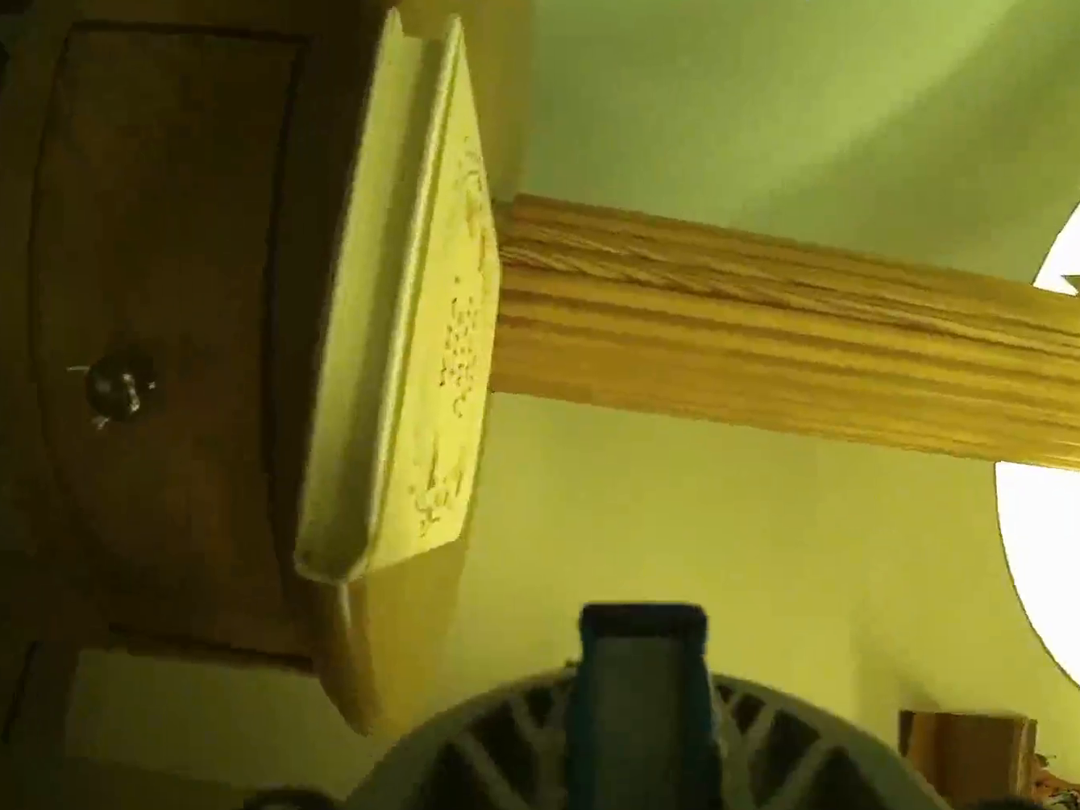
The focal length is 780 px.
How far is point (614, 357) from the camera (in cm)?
44.1
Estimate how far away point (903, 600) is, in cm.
134.2
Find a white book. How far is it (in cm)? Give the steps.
Location: (401, 374)
Endpoints: (378, 568), (445, 32)
Span in the image = √((445 - 378)² + (568 - 32)²) = 540 px
Real span ≈ 12.7 cm
Depth = focal length · real span / span in the image = 780 · 12.7 / 540 = 18.3 cm
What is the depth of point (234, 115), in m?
0.212
